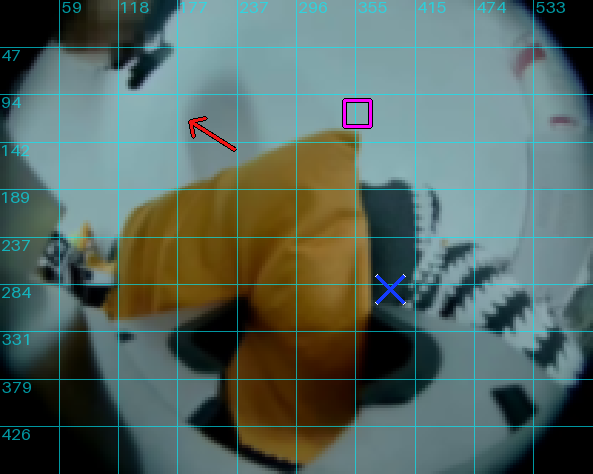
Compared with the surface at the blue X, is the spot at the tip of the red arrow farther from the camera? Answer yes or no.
Yes.
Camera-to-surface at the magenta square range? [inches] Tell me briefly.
It's roughly 8.5 inches from the lens.
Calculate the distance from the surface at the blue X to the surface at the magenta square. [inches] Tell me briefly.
It comes to 13.0 inches.
